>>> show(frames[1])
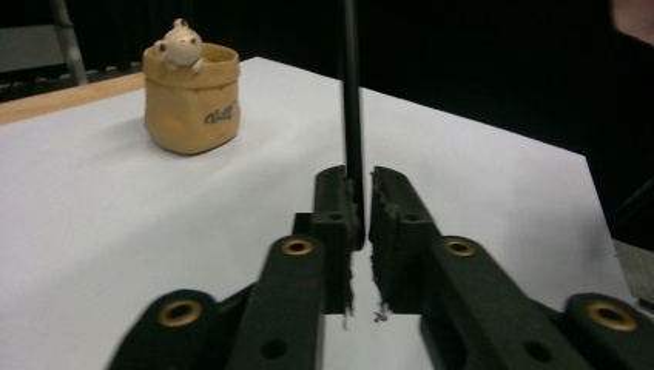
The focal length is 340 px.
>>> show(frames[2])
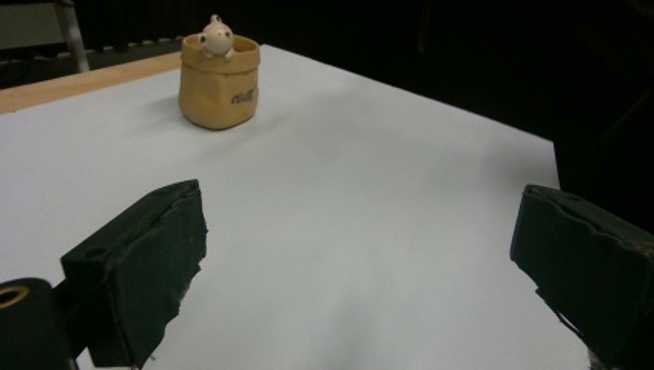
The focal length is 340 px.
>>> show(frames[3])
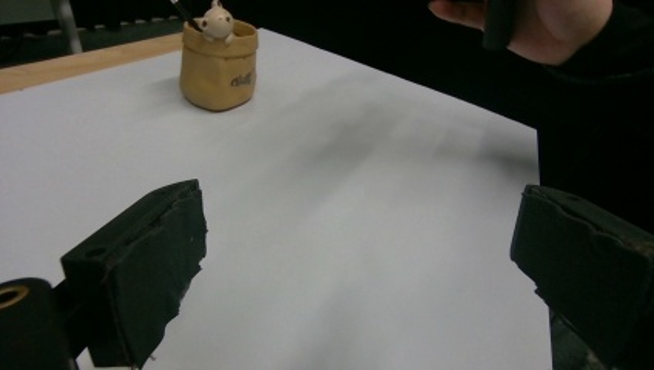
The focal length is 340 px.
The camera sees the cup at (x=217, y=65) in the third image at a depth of 33.4 cm.
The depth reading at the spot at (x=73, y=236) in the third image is 21.3 cm.
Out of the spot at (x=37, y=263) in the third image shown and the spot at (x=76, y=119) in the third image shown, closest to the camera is the spot at (x=37, y=263) in the third image shown.
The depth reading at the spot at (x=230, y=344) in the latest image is 18.3 cm.
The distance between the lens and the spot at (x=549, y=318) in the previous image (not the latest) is 23.0 cm.
